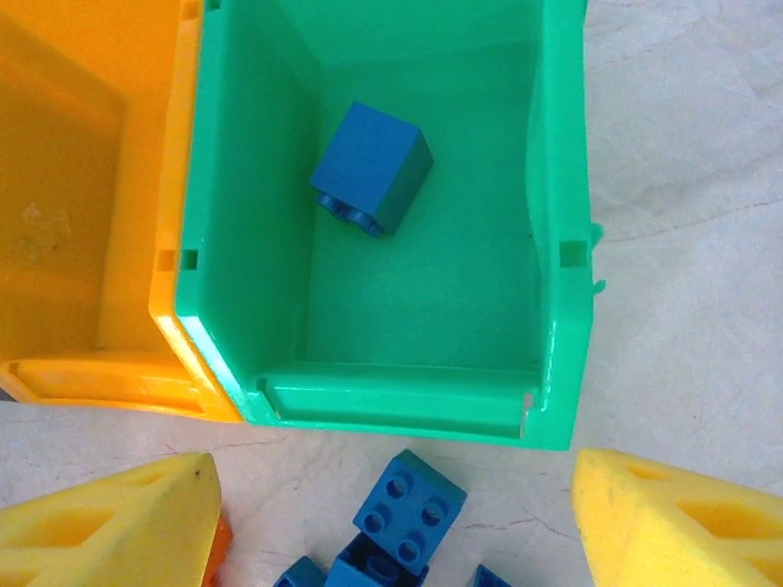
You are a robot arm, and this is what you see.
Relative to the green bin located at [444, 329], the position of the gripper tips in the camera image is lower.
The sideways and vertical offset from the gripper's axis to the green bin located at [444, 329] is 2.3cm to the right and 3.0cm down.
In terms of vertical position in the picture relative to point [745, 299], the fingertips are further down.
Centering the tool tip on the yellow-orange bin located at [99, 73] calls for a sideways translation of 14.8cm to the left.
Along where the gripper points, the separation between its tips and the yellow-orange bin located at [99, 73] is 19.9cm.
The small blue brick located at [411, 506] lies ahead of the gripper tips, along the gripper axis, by 5.9cm.
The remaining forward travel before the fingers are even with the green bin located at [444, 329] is 10.7cm.
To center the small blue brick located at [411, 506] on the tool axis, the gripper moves 0.8cm to the right and 7.9cm down.
